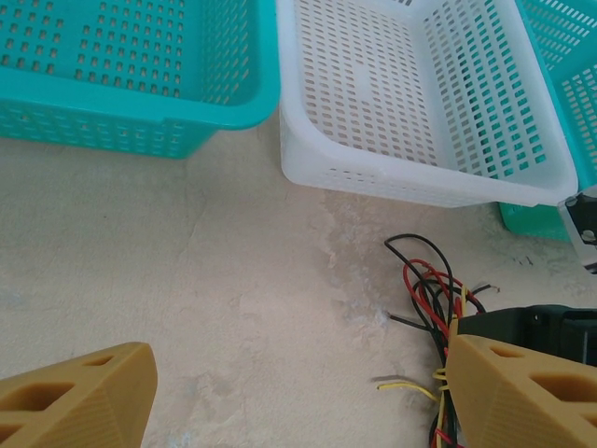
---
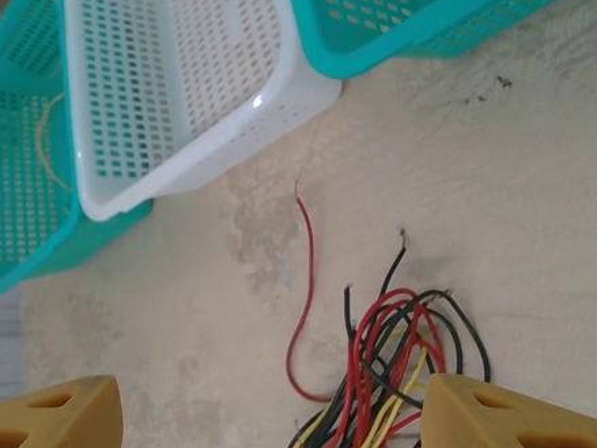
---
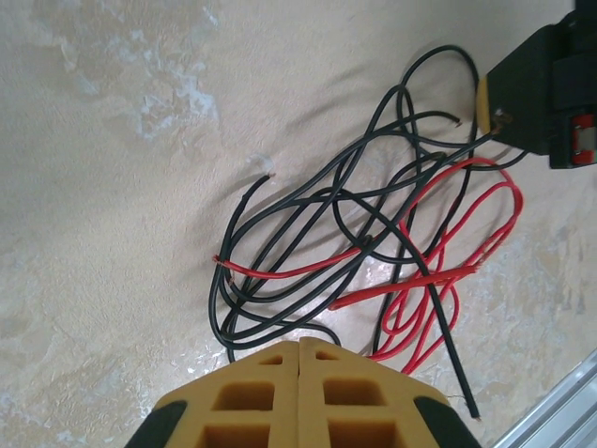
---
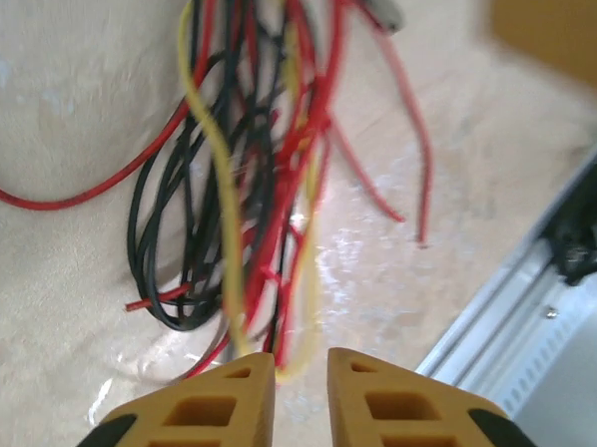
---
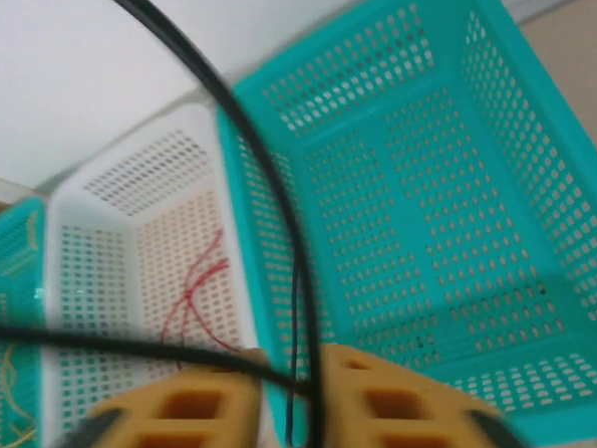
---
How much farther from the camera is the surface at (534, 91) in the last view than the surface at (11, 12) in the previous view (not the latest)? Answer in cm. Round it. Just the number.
14

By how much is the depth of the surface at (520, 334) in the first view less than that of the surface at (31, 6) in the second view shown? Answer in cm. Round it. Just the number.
46

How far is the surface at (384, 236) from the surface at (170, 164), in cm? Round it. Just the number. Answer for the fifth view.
27

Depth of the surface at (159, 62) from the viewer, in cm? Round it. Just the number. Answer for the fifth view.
46

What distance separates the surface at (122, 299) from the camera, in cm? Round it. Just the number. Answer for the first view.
24

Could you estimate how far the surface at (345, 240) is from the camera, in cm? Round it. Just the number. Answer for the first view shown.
32

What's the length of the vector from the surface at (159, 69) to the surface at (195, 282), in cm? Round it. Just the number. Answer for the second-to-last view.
9

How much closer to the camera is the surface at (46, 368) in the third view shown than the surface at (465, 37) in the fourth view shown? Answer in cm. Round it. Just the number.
6

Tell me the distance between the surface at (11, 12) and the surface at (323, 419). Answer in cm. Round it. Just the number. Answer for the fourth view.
24

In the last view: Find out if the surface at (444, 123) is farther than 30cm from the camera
yes

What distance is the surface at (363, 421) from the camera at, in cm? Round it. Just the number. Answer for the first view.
27

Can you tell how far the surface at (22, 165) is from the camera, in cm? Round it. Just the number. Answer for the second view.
70

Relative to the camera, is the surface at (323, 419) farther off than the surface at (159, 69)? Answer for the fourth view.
yes

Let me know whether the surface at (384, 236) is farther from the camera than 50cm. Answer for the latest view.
no

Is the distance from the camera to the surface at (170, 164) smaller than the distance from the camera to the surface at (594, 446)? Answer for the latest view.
no

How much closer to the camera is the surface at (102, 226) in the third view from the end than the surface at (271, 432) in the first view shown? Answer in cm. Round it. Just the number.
6

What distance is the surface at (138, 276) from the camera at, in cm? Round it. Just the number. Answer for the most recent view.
53

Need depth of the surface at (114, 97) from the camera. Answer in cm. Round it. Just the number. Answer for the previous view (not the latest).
15

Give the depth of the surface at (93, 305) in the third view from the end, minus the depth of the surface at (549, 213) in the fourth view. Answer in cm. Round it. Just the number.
-13

